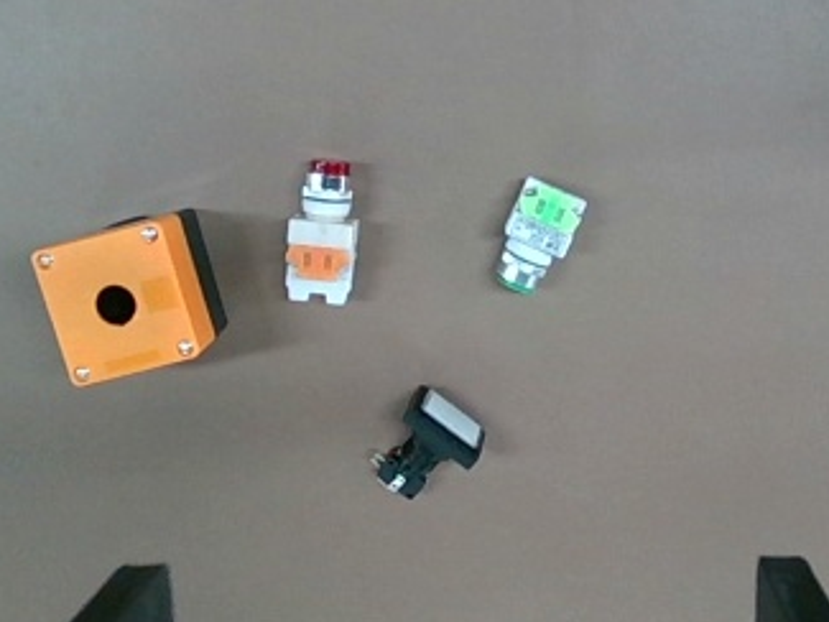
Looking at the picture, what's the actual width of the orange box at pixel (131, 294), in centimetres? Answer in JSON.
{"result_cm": 9}
